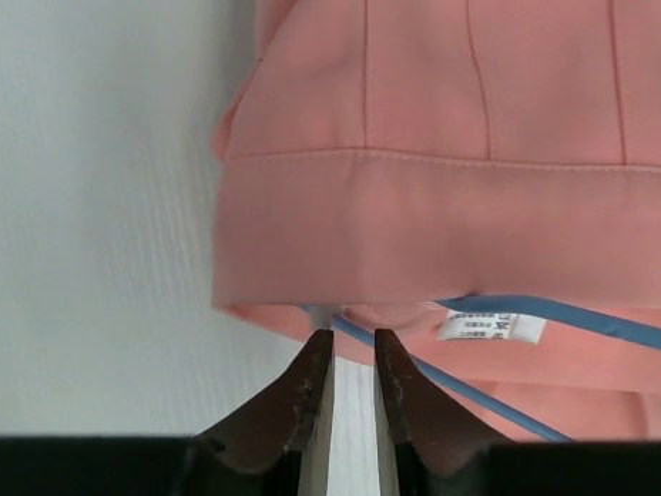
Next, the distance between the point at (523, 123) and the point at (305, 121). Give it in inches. Somewhere around 2.5in.
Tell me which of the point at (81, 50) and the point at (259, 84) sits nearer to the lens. Going with the point at (259, 84).
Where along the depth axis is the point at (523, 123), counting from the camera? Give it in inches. Its depth is about 6.4in.
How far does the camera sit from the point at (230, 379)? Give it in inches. Approximately 9.2in.
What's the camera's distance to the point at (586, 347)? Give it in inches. Looks like 8.4in.
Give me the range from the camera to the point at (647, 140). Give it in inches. About 6.3in.
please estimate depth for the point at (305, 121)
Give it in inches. The depth is 6.1in.
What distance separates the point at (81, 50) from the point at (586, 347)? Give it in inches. Somewhere around 8.9in.
